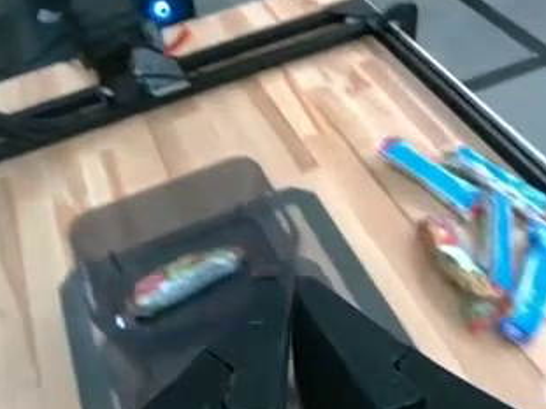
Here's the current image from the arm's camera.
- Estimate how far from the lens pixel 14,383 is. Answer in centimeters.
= 52.1
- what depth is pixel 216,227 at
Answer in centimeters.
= 61.8
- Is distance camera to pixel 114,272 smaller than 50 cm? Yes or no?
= No.
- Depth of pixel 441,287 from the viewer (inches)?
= 21.7
